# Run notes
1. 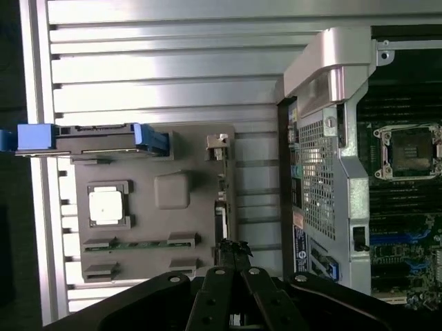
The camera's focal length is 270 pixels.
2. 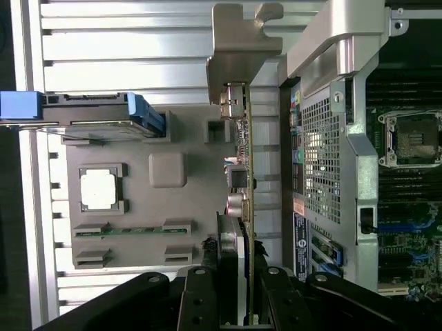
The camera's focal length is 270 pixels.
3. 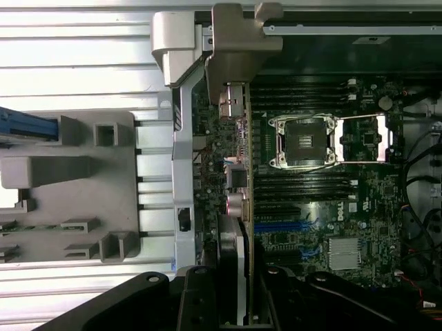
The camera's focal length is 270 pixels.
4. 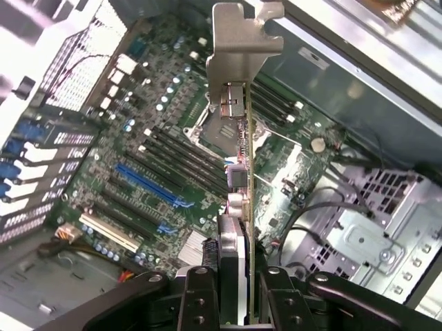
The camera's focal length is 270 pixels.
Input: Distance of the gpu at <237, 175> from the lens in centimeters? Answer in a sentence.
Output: From the viewpoint of this photo, the gpu at <237, 175> is 13.4 cm away.
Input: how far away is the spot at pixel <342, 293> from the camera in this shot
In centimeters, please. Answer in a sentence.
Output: In camera coordinates, the spot at pixel <342, 293> has a depth of 9.1 cm.
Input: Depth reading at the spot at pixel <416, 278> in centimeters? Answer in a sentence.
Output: The spot at pixel <416, 278> has a depth from the camera of 30.8 cm.
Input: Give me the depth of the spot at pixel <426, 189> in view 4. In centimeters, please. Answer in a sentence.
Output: Measured from the camera, the spot at pixel <426, 189> in view 4 is 30.1 cm away.
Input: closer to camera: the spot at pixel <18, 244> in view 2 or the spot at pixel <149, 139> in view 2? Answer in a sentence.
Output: Of the two, the spot at pixel <18, 244> in view 2 and the spot at pixel <149, 139> in view 2, the one nearest the camera is the spot at pixel <149, 139> in view 2.
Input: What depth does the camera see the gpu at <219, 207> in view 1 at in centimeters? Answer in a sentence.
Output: The z-distance from the camera to the gpu at <219, 207> in view 1 is 30.2 cm.
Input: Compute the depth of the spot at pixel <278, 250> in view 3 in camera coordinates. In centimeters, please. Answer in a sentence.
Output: The scene depth at the spot at pixel <278, 250> in view 3 is 38.1 cm.
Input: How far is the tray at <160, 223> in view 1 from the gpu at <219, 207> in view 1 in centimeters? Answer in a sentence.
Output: The segment joining the tray at <160, 223> in view 1 and the gpu at <219, 207> in view 1 has a length of 11.4 cm.
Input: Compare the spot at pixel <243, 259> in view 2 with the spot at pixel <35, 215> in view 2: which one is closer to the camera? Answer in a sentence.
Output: Between the spot at pixel <243, 259> in view 2 and the spot at pixel <35, 215> in view 2, the one that comes first in depth is the spot at pixel <243, 259> in view 2.
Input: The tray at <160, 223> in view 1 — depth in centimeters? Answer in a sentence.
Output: Seen from the camera, the tray at <160, 223> in view 1 lies at a depth of 37.4 cm.
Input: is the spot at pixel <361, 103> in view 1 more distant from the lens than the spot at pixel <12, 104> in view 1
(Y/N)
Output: N
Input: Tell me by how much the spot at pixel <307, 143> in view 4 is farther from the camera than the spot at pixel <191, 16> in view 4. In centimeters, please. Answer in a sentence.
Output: The difference in camera distance, the spot at pixel <307, 143> in view 4 minus the spot at pixel <191, 16> in view 4, is 4.9 cm.
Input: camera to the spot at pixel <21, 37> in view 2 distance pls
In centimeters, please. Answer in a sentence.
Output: Relative to the camera, the spot at pixel <21, 37> in view 2 sits at a depth of 34.9 cm.
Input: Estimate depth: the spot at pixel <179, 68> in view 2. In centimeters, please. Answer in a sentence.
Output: The spot at pixel <179, 68> in view 2 appears at a camera distance of 35.8 cm.
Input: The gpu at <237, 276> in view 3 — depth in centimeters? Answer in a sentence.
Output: The gpu at <237, 276> in view 3 is at a depth of 11.9 cm.
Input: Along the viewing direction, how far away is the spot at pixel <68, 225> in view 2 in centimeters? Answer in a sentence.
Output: From where the picture was taken, the spot at pixel <68, 225> in view 2 is about 35.9 cm away.
